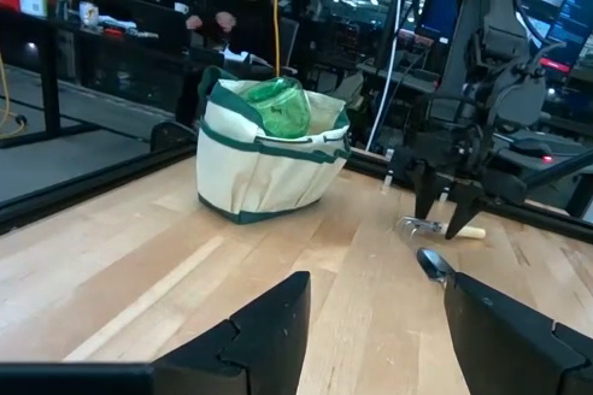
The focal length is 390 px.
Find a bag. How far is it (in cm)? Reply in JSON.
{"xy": [266, 175], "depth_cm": 44.7}
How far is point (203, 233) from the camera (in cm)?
43.0
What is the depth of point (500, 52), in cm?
48.8
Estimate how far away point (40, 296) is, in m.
0.29
